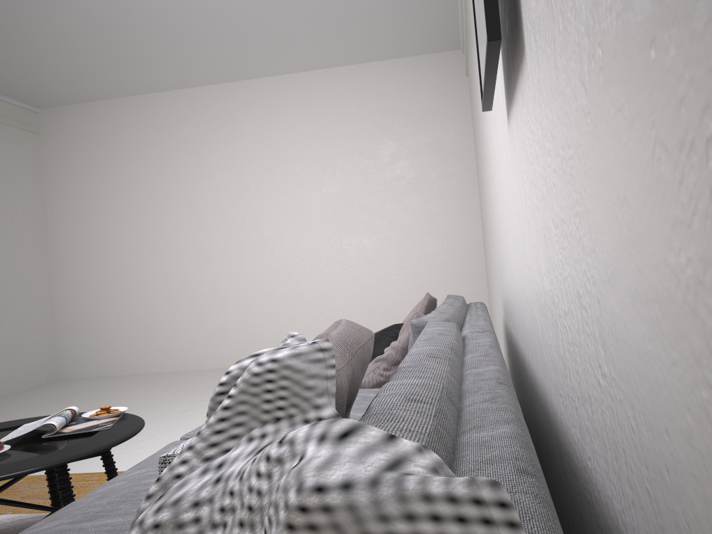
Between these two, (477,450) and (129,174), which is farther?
(129,174)

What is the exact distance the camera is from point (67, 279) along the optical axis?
7.27 metres

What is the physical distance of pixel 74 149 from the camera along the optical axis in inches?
285

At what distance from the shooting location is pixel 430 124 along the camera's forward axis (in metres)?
6.63

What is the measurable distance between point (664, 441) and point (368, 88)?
6.59 metres

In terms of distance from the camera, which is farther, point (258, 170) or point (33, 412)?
point (258, 170)

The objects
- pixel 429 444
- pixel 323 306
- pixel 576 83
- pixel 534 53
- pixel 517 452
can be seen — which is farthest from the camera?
pixel 323 306

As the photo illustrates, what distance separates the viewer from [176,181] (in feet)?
23.2

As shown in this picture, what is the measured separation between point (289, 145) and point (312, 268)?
1388 millimetres

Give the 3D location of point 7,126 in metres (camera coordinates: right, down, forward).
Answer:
(-4.13, -1.56, 6.83)

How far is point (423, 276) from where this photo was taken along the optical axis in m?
6.66

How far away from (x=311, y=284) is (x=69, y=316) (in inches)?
117

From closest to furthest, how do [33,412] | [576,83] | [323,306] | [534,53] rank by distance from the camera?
[576,83]
[534,53]
[33,412]
[323,306]

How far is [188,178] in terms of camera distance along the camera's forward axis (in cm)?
704

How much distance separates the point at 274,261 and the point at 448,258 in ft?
6.35

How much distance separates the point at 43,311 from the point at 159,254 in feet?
4.93

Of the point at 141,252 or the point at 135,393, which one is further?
the point at 141,252

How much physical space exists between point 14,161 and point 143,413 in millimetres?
3868

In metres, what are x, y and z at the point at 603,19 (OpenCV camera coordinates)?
(0.20, -0.23, 0.56)

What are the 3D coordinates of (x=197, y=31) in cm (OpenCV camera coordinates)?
(-164, -211, 552)

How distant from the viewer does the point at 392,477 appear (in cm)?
45

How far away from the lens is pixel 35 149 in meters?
7.24

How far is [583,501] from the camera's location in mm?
956
